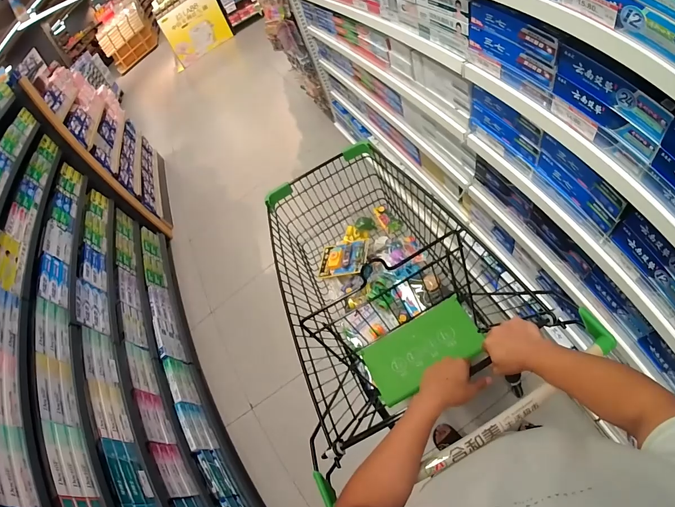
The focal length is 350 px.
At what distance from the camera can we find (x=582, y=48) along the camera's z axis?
36.5 centimetres

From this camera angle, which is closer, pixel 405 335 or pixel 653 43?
pixel 653 43

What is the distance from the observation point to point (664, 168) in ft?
1.089

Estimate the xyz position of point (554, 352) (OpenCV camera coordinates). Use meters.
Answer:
(0.300, 0.141, 0.401)

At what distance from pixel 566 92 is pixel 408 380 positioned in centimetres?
66.0

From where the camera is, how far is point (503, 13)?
0.470m

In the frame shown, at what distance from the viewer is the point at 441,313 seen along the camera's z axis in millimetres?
742

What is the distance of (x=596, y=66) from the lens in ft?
1.186

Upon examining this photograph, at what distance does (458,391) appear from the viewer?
0.461 metres

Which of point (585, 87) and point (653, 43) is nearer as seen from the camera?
point (653, 43)

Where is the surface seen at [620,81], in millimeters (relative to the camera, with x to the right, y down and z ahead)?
(397, -273, 335)

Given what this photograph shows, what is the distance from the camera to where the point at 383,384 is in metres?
0.719

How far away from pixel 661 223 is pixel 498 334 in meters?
0.352

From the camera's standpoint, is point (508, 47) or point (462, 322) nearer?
point (508, 47)

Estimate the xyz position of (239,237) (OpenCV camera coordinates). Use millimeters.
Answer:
(-634, -105, 2153)

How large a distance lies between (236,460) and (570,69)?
1922 millimetres

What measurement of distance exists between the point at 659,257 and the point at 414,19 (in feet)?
2.593

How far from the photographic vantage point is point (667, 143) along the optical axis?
0.306m

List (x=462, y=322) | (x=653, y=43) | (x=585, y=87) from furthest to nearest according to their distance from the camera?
(x=462, y=322) > (x=585, y=87) > (x=653, y=43)

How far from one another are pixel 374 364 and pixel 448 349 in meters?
0.171

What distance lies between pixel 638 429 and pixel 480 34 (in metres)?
0.736

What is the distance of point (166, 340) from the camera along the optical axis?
163.9 cm

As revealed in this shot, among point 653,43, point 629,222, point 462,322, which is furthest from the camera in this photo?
point 462,322
